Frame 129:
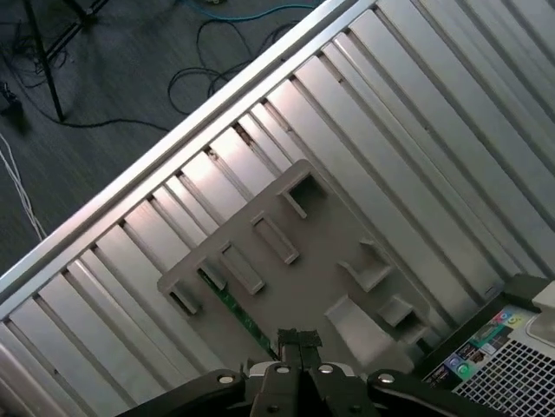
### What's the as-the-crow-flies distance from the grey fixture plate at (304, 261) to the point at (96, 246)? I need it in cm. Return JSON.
{"value_cm": 22.4}

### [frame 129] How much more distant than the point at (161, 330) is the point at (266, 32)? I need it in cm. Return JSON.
{"value_cm": 83.0}

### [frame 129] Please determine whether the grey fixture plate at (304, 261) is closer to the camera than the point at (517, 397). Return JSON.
{"value": false}

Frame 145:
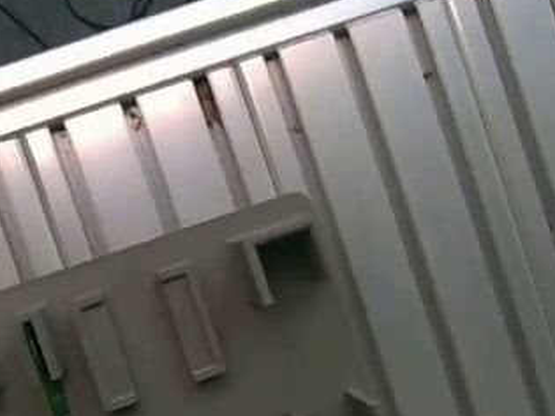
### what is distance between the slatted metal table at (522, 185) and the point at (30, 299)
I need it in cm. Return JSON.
{"value_cm": 26.9}

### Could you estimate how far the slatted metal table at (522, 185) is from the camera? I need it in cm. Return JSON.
{"value_cm": 40.4}

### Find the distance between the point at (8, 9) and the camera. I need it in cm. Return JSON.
{"value_cm": 116.0}

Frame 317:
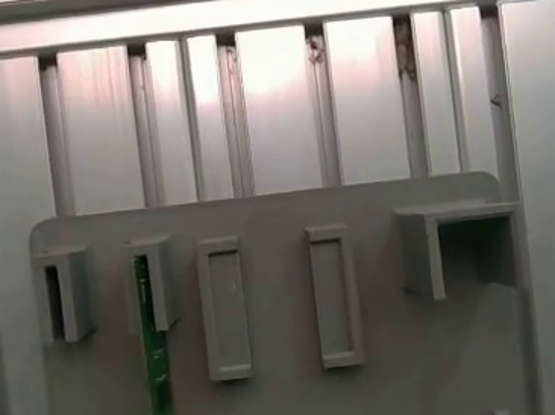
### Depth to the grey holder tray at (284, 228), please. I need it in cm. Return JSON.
{"value_cm": 25.9}

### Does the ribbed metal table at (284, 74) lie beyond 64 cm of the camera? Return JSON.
{"value": false}

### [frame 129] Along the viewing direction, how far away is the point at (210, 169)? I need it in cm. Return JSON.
{"value_cm": 36.6}

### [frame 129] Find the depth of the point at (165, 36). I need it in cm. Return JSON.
{"value_cm": 117.9}

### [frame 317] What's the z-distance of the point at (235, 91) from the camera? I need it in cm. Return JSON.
{"value_cm": 27.3}

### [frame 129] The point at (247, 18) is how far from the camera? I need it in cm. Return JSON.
{"value_cm": 119.3}

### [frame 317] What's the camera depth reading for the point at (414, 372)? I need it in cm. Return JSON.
{"value_cm": 26.2}

